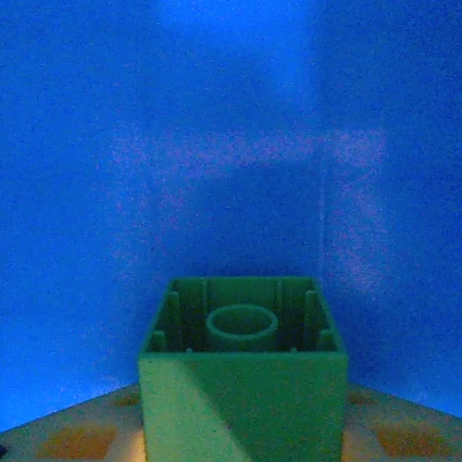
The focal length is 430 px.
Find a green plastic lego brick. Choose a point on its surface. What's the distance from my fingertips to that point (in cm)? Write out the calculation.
Where the fingertips would meet: pixel (242, 400), depth ≈ 9.3 cm
Green plastic lego brick: pixel (242, 358), depth ≈ 6.0 cm
Ahead = object depth − fingertip depth = 6.0 − 9.3 = -3.3 cm
Right of the fingertips ≈ 0.0 cm
Down from the fingertips ≈ -1.8 cm
Straight-line distance = √(ahead² + right² + down²) = √((-3.3)² + 0.0² + (-1.8)²) = 3.8 cm
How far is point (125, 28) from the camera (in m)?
0.096
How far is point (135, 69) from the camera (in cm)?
9.7
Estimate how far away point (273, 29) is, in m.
0.094
